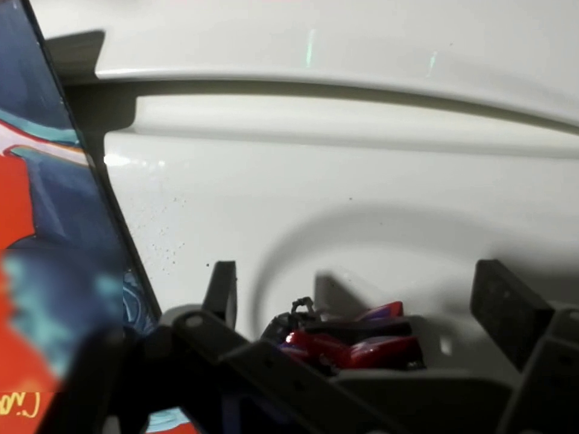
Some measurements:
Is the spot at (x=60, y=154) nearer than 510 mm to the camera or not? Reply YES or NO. YES
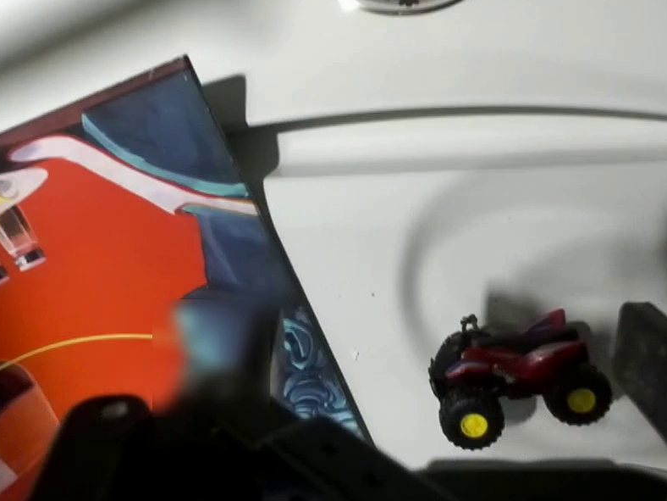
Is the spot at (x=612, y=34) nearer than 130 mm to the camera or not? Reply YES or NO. NO
